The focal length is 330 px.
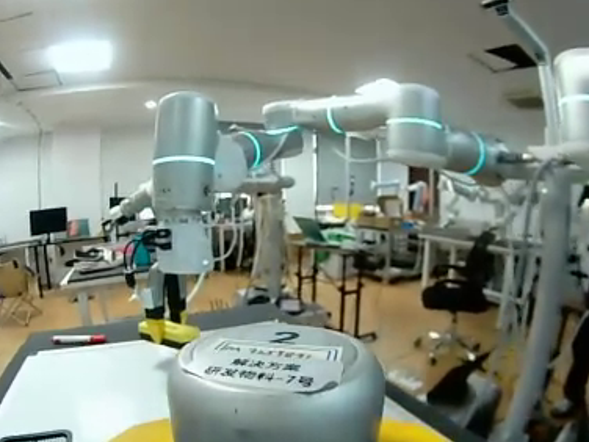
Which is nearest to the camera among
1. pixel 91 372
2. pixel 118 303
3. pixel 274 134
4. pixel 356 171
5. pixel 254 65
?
pixel 91 372

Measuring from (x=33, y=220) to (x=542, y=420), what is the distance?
5394 millimetres

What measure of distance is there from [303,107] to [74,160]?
4.74m

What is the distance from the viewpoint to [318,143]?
5268 millimetres

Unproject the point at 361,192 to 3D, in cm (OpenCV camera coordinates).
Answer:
(112.9, -51.1, 558.8)

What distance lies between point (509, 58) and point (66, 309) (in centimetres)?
547.0

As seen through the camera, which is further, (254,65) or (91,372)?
(254,65)

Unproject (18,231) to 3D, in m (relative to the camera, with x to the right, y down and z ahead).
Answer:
(-4.197, -0.064, 3.785)

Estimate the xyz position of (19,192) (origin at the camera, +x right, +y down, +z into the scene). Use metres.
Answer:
(-4.167, -0.669, 3.804)

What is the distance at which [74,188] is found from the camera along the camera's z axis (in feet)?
13.78

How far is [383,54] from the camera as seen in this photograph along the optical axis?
3.08 metres

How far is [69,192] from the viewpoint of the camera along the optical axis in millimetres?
4165

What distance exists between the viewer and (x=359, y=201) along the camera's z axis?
18.267ft

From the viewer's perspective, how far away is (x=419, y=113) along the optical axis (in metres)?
0.65

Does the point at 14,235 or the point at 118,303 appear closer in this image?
the point at 118,303

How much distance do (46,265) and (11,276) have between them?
5.432ft

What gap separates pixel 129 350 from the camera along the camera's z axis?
56.6 centimetres

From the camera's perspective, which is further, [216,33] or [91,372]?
[216,33]

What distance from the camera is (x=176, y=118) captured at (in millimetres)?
462

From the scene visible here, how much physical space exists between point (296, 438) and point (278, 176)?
221.1cm

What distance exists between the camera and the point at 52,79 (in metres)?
2.72

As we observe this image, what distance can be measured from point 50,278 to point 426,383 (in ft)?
16.39

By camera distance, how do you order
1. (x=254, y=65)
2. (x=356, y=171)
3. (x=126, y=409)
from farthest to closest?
(x=356, y=171), (x=254, y=65), (x=126, y=409)
